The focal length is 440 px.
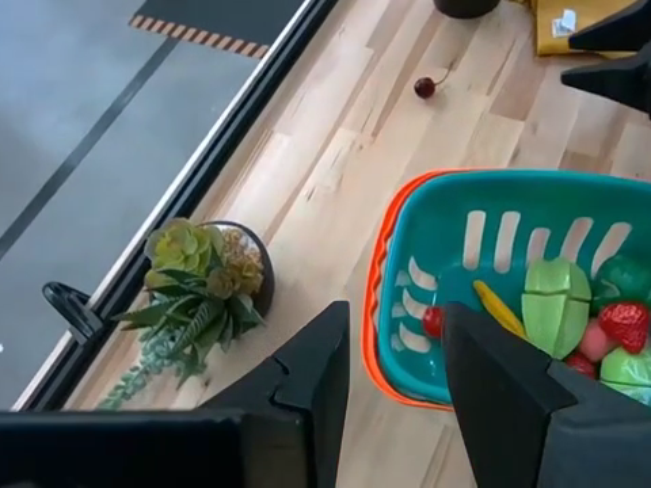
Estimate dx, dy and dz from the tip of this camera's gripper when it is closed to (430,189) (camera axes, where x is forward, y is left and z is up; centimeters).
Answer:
(20.4, -5.6, 6.0)

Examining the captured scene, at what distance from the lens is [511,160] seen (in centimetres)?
41.1

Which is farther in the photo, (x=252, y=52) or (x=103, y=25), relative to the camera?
(x=103, y=25)

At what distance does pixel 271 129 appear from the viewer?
49.3cm

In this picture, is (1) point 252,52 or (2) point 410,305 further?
(1) point 252,52

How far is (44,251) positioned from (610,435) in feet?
6.140

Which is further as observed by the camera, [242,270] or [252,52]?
[252,52]

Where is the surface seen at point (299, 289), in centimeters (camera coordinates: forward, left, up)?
(40.3, 2.3, -4.1)

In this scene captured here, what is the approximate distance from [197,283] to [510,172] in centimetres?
22.8

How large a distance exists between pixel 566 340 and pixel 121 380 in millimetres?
364

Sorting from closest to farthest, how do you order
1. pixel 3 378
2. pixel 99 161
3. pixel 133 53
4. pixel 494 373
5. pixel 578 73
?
pixel 494 373, pixel 578 73, pixel 3 378, pixel 99 161, pixel 133 53

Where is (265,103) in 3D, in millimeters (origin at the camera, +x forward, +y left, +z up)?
(509, 67, 160)

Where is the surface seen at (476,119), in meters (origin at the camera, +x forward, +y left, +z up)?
(0.441, -0.156, 0.128)

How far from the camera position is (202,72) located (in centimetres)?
183.8

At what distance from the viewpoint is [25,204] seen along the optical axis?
174.4cm

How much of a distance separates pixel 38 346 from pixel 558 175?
1621 millimetres

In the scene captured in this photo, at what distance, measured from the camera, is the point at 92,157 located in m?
1.768

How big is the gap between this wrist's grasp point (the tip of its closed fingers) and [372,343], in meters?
0.176

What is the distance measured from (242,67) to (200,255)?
1636 mm

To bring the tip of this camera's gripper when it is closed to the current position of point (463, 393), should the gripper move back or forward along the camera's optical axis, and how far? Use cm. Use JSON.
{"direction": "back", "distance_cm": 2.0}

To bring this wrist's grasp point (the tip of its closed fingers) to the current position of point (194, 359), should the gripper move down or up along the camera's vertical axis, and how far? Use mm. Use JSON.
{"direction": "down", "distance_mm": 62}

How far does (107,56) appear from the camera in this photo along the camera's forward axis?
203.1 cm

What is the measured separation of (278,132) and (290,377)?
1.469ft

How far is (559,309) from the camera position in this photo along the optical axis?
0.303 m

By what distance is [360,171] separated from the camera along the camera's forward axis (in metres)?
0.444

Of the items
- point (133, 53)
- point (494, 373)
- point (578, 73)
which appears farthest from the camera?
point (133, 53)

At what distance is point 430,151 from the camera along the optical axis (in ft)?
1.432
